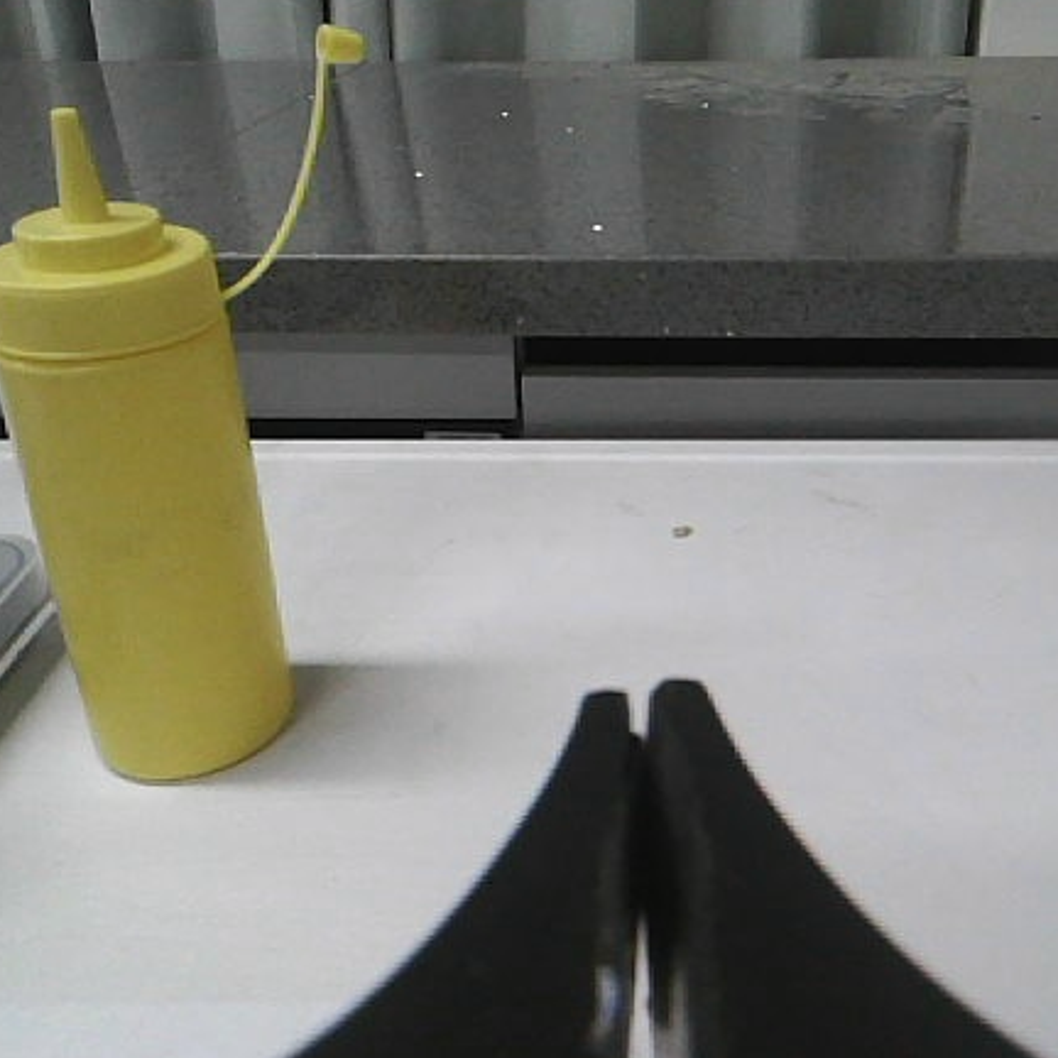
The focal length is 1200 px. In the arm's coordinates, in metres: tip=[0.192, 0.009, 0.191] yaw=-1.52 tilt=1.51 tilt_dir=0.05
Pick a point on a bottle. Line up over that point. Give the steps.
Bottle: at (101, 304)
Spot straight below the gripper: below the picture
Error right in the picture ≈ -0.143 m
Error up in the picture ≈ 0.204 m
Picture right, in the arm's axes = (cos(yaw), sin(yaw)) = (cos(-1.52), sin(-1.52)) = (0.051, -0.999)
Picture up, in the arm's axes = (-sin(yaw), cos(yaw)) = (0.999, 0.051)
Move = error right × picture right + error up × picture up = -0.143 × (0.051, -0.999) + 0.204 × (0.999, 0.051) = (0.197, 0.153) m
New position = tip + move = (0.192, 0.009) + (0.197, 0.153) = (0.389, 0.162) m
Distance to move = √(0.197² + 0.153²) = 0.249 m
Lined up to begin with (within 0.02 m)? 0.249 ≥ 0.02, so no
